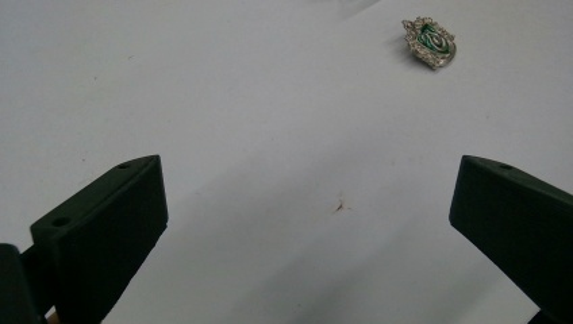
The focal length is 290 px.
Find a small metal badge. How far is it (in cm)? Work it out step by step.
Pixel: (429, 38)
Endpoints: (402, 21), (452, 59)
Size in pixels = sqrt((452 - 402)**2 + (59 - 21)**2) = 63 px
Actual size ~ 4.0 cm
Distance from the camera = focal length * actual size / size in pixels = 290 * 4.0 / 63 = 18.4 cm
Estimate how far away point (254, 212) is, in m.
0.155
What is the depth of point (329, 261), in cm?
13.9
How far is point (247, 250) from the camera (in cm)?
14.6
